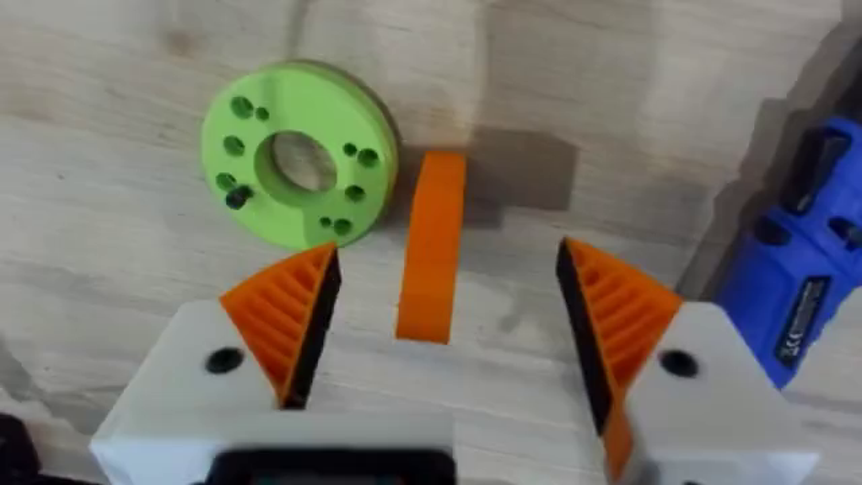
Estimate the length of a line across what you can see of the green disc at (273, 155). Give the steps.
True size ≈ 8.8 cm
Endpoints: (202, 155), (396, 155)
Size in pixels = 396 − 202 = 194 px
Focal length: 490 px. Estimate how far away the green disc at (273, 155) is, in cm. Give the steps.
Distance = focal length × true size ÷ size in pixels = 490 × 8.8 ÷ 194 = 22.2 cm
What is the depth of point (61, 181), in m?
0.258
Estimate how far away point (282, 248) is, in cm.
26.8
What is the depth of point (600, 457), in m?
0.332
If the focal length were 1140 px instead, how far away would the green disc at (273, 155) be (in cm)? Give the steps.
Distance = focal length × true size ÷ size in pixels = 1140 × 8.8 ÷ 194 = 51.7 cm
